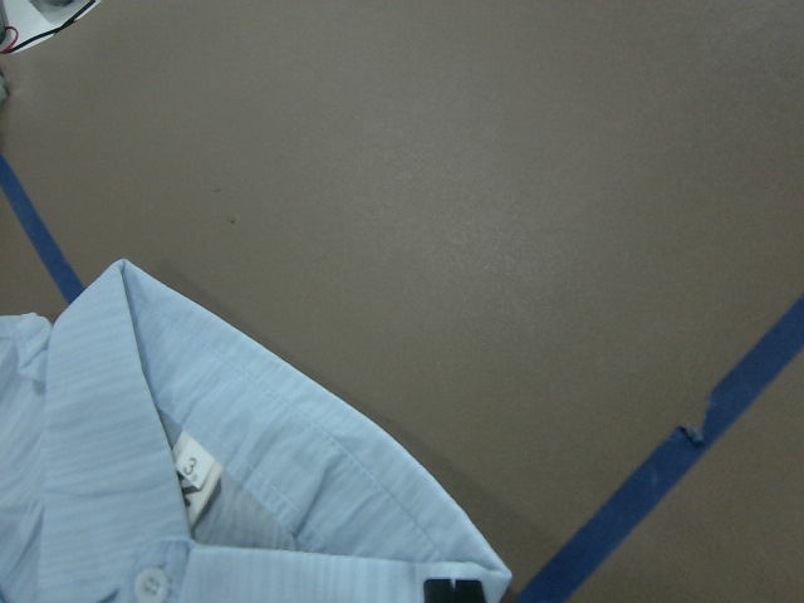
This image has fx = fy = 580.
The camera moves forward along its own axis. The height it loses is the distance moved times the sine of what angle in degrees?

60

